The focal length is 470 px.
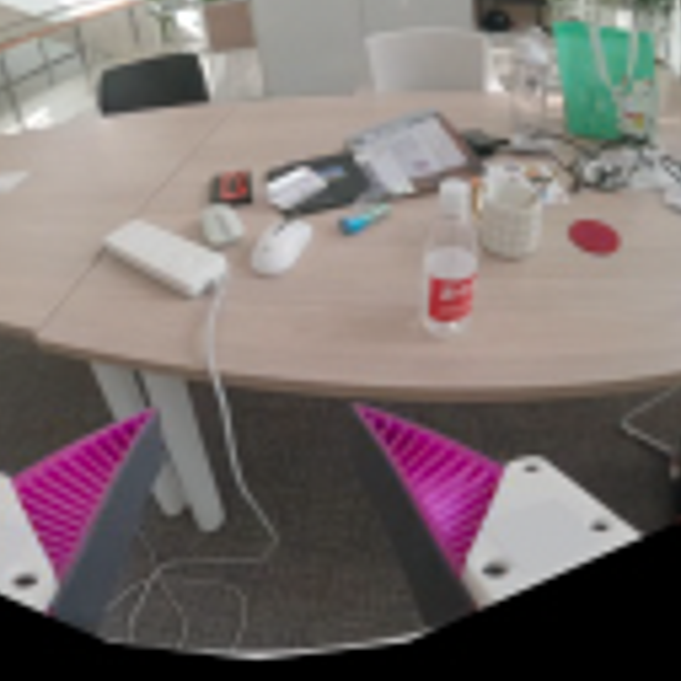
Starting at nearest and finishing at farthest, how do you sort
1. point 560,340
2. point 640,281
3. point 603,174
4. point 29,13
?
1. point 560,340
2. point 640,281
3. point 603,174
4. point 29,13

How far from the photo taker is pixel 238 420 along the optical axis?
1421mm

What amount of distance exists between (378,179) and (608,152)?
532mm

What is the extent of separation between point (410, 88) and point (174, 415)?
42.56 inches

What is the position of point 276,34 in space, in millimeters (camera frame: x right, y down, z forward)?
(-382, -2053, 2671)

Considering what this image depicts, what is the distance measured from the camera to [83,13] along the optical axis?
9.972 feet

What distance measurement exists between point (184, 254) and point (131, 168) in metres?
0.473

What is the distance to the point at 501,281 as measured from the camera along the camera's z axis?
588mm

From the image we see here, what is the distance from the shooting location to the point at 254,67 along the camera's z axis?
9.525ft

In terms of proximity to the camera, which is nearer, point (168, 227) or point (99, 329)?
point (99, 329)

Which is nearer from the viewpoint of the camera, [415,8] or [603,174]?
[603,174]

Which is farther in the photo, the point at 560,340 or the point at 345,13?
the point at 345,13

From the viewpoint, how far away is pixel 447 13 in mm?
2485

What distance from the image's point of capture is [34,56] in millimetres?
2820

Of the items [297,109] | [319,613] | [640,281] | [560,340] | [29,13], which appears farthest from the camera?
[29,13]

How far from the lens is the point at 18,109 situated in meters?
2.792

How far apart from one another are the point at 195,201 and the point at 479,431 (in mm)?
1018

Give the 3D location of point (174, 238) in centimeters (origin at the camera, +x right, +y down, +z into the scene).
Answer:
(-25.0, -14.9, 66.2)

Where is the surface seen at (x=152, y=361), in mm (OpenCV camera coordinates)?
(-218, 32, 525)

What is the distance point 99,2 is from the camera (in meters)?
3.228

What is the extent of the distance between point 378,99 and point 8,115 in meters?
3.308

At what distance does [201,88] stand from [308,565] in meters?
1.651

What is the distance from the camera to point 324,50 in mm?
2733
